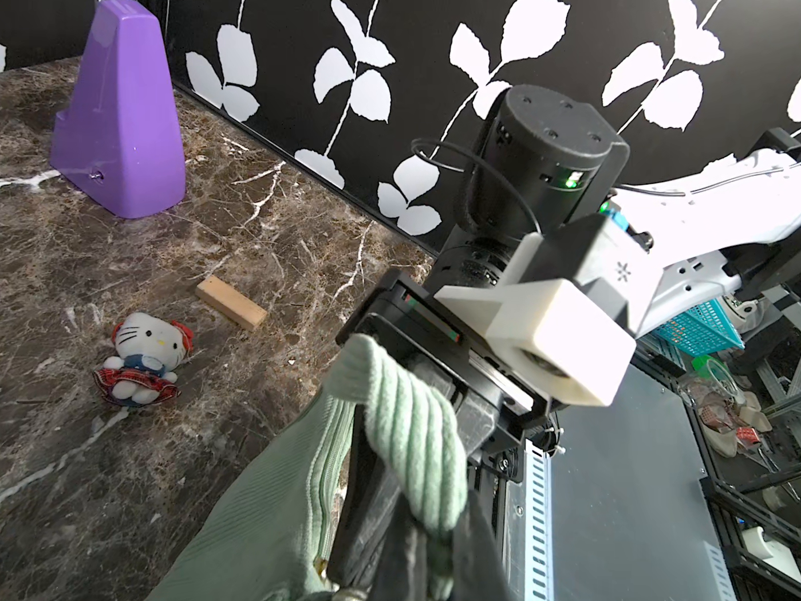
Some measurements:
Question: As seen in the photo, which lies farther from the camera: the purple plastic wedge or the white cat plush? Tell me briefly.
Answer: The more distant is the purple plastic wedge.

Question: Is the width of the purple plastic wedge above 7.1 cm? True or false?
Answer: True.

